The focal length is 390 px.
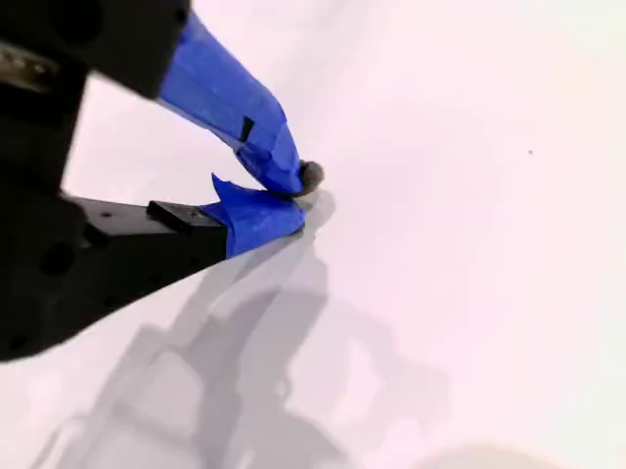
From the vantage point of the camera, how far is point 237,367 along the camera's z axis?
131 millimetres

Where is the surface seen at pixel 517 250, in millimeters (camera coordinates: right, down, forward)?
(59, 3, 113)

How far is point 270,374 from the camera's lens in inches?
4.96

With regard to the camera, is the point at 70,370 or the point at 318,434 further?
the point at 70,370

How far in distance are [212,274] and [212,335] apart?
0.97 inches

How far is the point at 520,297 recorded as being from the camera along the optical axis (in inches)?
4.23

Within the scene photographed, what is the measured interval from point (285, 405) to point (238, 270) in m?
0.053

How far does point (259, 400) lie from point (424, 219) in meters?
0.080

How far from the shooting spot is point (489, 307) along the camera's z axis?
0.109 m

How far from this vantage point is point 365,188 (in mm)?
141

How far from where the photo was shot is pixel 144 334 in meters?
0.151

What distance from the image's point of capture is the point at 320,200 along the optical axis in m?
0.146

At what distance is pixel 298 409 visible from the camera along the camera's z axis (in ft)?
0.386

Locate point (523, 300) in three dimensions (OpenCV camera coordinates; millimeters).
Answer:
(58, 17, 107)

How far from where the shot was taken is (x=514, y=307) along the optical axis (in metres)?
0.107

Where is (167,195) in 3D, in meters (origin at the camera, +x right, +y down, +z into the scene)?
(-0.068, -0.020, 0.177)

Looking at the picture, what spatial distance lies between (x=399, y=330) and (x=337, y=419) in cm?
3.2

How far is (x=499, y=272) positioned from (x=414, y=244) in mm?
27
